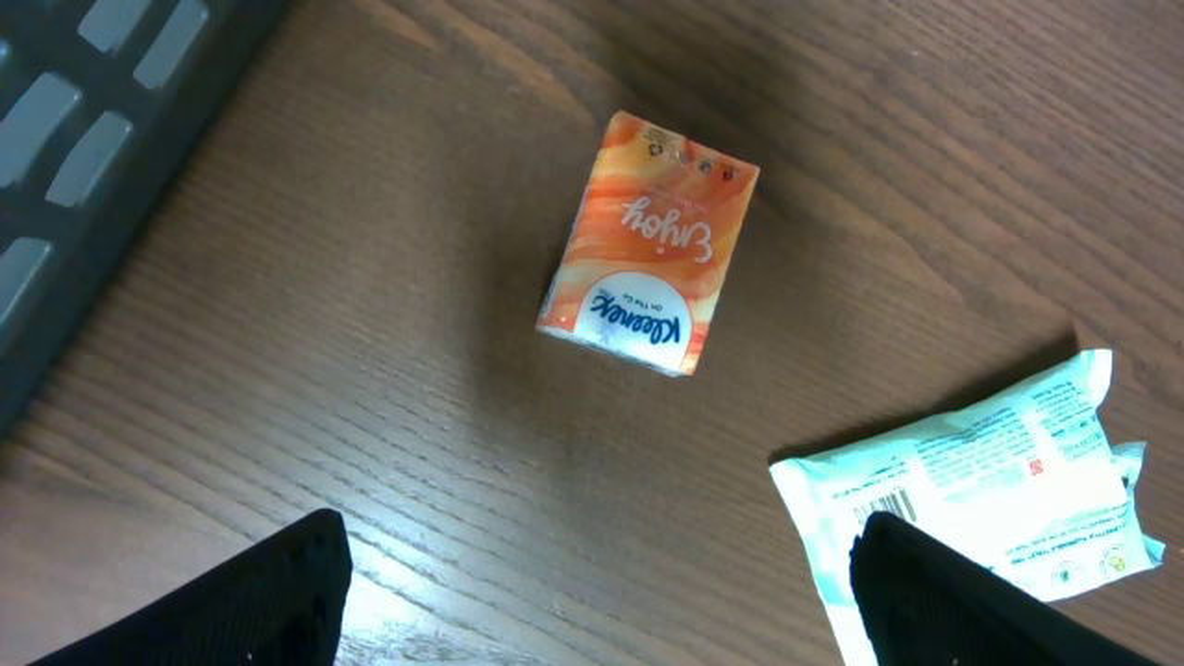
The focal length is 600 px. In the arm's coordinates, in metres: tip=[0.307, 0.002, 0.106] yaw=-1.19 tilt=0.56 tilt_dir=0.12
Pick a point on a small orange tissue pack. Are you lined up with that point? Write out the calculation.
Small orange tissue pack: at (659, 219)
Where the gripper would land: (540, 455)
Offset right in the picture: about 0.036 m
Offset up in the picture: about 0.078 m
Picture right, in the arm's axes = (cos(yaw), sin(yaw)) = (cos(-1.19), sin(-1.19)) = (0.372, -0.928)
Picture up, in the arm's axes = (-sin(yaw), cos(yaw)) = (0.928, 0.372)
Move = offset right * picture right + offset up * picture up = 0.036 * (0.372, -0.928) + 0.078 * (0.928, 0.372) = (0.086, -0.004) m
Goal = tip + move = (0.307, 0.002) + (0.086, -0.004) = (0.393, -0.002) m
Distance to move = sqrt(0.086^2 + (-0.004)^2) = 0.086 m
Lined up (within 0.02 m)? 0.086 >= 0.02, so no
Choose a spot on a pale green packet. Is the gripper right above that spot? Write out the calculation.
Pale green packet: at (1001, 472)
Where the gripper would land: (540, 455)
Offset right in the picture: about 0.160 m
Offset up in the picture: about -0.005 m
Picture right, in the arm's axes = (cos(yaw), sin(yaw)) = (cos(-1.19), sin(-1.19)) = (0.372, -0.928)
Picture up, in the arm's axes = (-sin(yaw), cos(yaw)) = (0.928, 0.372)
Move = offset right * picture right + offset up * picture up = 0.160 * (0.372, -0.928) + (-0.005) * (0.928, 0.372) = (0.055, -0.150) m
Goal = tip + move = (0.307, 0.002) + (0.055, -0.150) = (0.362, -0.148) m
Distance to move = sqrt(0.055^2 + (-0.150)^2) = 0.160 m
Lined up (within 0.02 m)? 0.160 >= 0.02, so no
